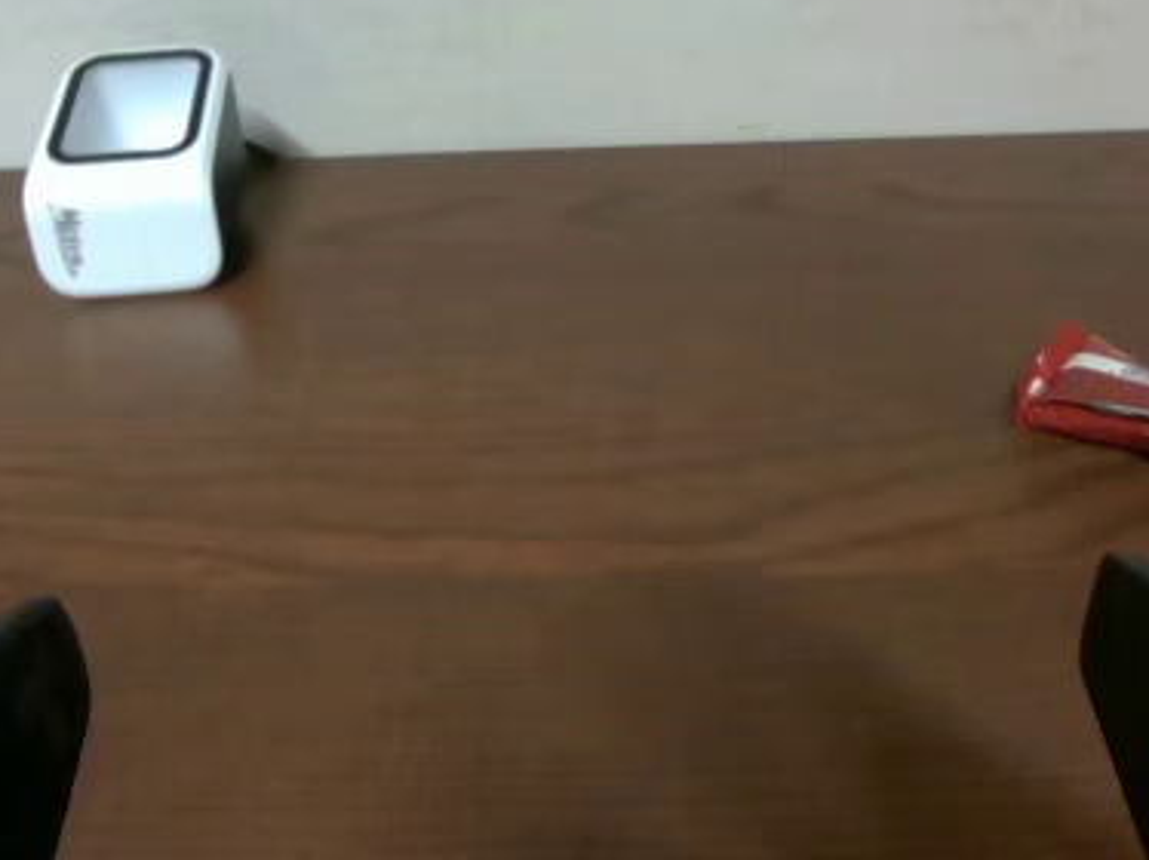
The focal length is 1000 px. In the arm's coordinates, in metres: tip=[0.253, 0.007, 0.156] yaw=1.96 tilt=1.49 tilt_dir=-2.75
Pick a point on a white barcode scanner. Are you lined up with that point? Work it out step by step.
White barcode scanner: pixel (139, 158)
Going straight down, the gripper lands: below the picture
Gap right in the picture ≈ -0.202 m
Gap up in the picture ≈ 0.369 m
Picture right, in the arm's axes = (cos(yaw), sin(yaw)) = (cos(1.96), sin(1.96)) = (-0.379, 0.925)
Picture up, in the arm's axes = (-sin(yaw), cos(yaw)) = (-0.925, -0.379)
Move = gap right × picture right + gap up × picture up = -0.202 × (-0.379, 0.925) + 0.369 × (-0.925, -0.379) = (-0.265, -0.327) m
New position = tip + move = (0.253, 0.007) + (-0.265, -0.327) = (-0.012, -0.320) m
Length of the move = √((-0.265)² + (-0.327)²) = 0.421 m
Lined up (within 0.02 m)? 0.421 ≥ 0.02, so no
